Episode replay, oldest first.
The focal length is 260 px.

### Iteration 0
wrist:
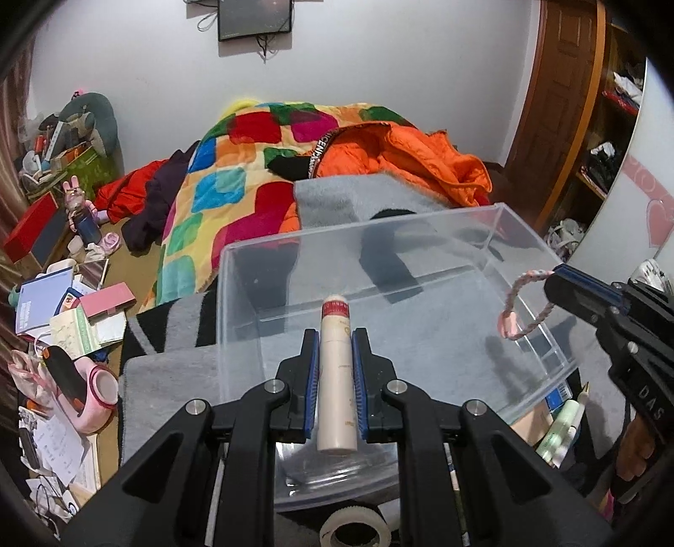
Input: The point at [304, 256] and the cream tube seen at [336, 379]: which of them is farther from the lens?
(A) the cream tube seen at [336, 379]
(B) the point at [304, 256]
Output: B
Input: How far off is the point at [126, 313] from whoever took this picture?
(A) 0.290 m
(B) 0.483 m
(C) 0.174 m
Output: B
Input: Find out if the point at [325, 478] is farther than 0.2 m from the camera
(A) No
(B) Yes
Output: A

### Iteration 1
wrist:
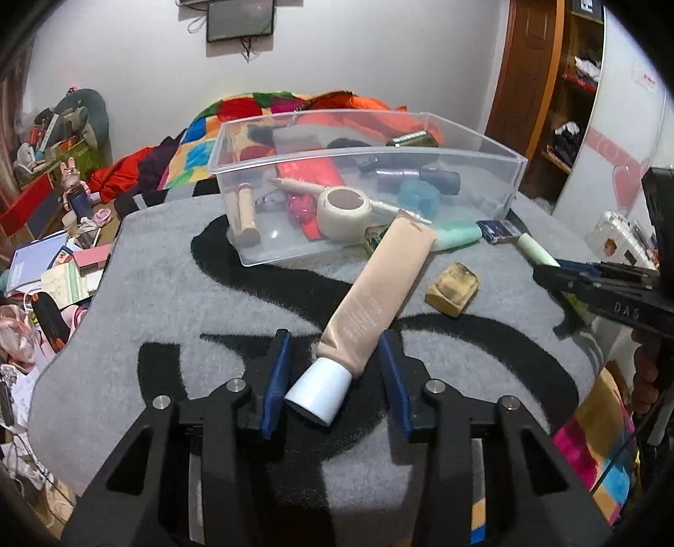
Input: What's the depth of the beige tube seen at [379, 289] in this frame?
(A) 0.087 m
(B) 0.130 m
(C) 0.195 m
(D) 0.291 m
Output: B
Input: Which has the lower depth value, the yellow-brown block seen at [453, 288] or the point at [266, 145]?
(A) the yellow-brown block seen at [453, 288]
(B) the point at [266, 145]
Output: A
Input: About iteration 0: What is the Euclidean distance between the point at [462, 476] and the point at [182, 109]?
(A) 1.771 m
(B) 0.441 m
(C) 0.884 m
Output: A
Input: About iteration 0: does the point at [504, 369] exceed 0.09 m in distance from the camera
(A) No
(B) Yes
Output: B
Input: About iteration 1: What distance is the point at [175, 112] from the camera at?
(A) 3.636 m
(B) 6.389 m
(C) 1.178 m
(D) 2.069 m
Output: C
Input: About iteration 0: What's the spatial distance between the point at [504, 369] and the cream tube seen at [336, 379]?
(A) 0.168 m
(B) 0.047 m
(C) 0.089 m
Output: A
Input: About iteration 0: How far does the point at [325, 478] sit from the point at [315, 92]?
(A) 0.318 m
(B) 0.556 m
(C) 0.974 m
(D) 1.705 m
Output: D
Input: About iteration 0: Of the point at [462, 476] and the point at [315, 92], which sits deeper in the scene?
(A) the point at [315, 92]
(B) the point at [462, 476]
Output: A
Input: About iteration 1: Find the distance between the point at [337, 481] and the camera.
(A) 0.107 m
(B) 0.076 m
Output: B
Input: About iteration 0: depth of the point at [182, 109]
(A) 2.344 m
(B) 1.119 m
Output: B
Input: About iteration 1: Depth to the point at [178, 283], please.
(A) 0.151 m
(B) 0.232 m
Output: A
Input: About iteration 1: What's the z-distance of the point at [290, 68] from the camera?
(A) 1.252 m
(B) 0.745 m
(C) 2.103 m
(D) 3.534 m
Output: A
